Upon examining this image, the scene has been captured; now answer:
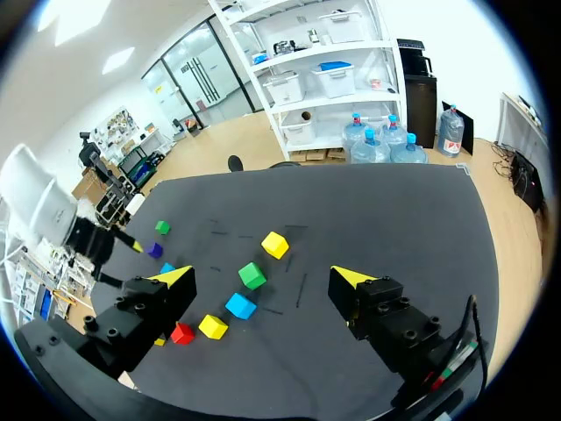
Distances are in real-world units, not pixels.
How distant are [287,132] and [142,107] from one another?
173.71 inches

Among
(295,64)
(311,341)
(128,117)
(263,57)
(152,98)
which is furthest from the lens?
(152,98)

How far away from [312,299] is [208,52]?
388.7cm

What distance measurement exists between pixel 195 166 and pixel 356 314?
3.026 metres

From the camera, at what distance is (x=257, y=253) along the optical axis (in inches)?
13.32

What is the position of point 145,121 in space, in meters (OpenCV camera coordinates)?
(-3.227, -2.180, 3.763)

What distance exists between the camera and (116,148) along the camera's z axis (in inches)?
127.88

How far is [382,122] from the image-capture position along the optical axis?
1114 millimetres

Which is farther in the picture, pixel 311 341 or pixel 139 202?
pixel 139 202

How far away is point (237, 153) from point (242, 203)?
2131mm

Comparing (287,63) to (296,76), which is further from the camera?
(287,63)

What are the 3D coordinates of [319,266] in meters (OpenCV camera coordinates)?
(0.082, 0.100, 0.276)

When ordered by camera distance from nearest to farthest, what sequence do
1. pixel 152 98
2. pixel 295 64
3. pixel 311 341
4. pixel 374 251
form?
pixel 311 341 → pixel 374 251 → pixel 295 64 → pixel 152 98

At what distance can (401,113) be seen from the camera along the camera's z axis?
983 millimetres

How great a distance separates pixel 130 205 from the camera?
2076 mm

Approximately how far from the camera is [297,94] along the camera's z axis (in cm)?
126.8

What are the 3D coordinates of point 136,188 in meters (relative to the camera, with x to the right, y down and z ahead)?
(-2.684, -0.320, 3.078)

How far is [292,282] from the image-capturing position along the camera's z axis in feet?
0.898

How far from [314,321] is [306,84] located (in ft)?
6.052

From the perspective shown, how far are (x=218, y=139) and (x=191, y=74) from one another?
65.47 inches

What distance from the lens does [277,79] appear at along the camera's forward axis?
122.2 cm

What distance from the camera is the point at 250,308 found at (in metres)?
0.248

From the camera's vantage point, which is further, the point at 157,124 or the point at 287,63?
the point at 157,124
